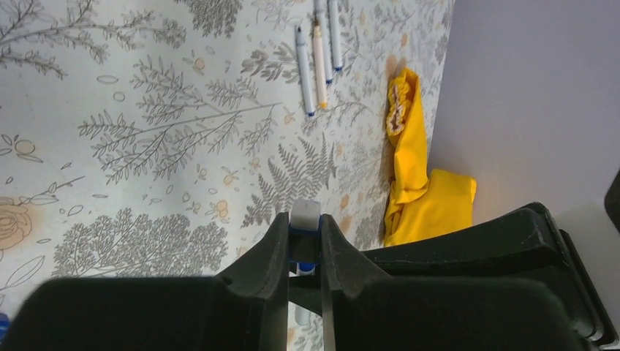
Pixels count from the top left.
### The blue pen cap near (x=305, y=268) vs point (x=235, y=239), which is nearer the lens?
the blue pen cap near (x=305, y=268)

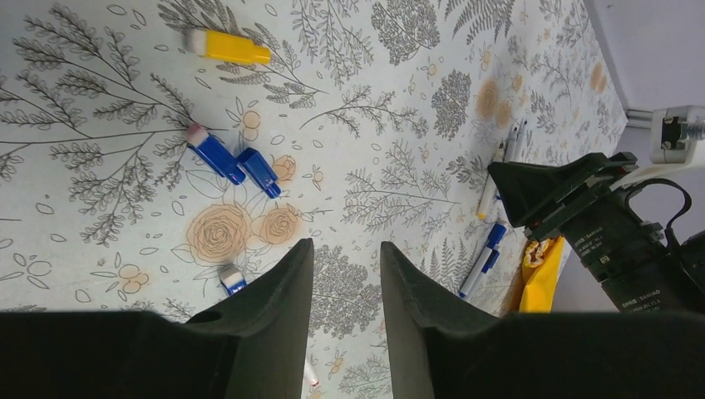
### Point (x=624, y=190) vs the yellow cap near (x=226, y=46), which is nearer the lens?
the yellow cap near (x=226, y=46)

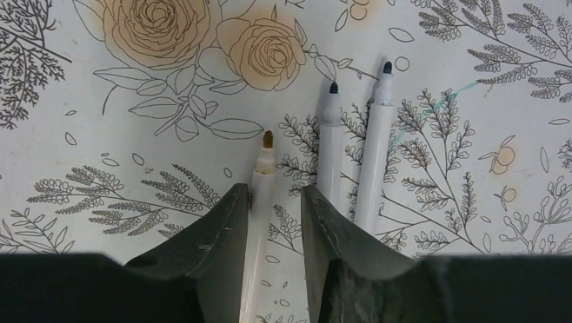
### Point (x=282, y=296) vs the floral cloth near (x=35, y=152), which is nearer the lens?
the floral cloth near (x=35, y=152)

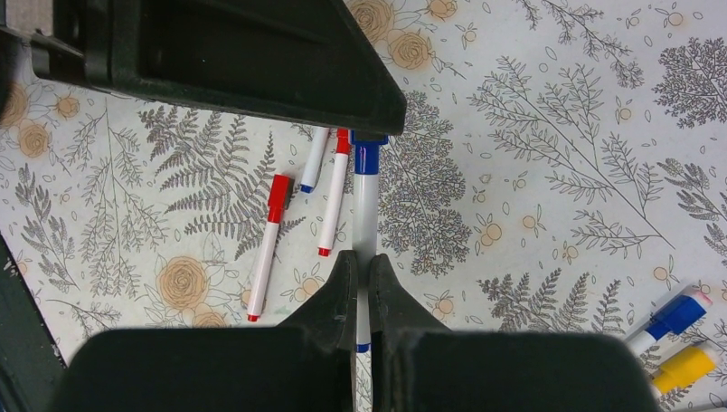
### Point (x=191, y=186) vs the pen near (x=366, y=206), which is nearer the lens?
the pen near (x=366, y=206)

